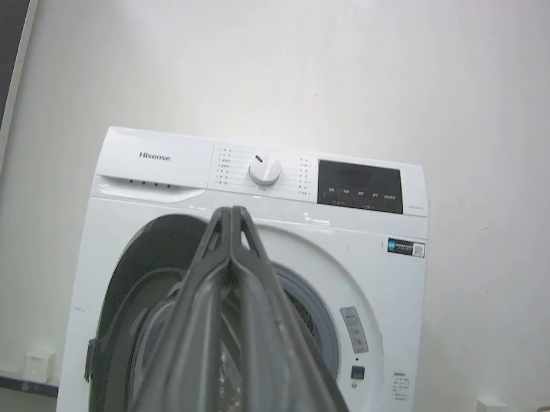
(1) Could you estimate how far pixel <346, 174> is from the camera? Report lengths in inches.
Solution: It's roughly 21.1 in from the lens.
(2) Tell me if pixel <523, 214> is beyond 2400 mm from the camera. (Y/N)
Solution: N.
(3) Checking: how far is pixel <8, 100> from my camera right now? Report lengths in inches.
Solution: Somewhere near 33.4 in.
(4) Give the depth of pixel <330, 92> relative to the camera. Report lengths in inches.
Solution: Looks like 41.4 in.
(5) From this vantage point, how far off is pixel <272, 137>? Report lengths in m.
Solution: 1.015 m or so.
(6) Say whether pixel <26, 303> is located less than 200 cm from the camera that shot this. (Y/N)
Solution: Y.
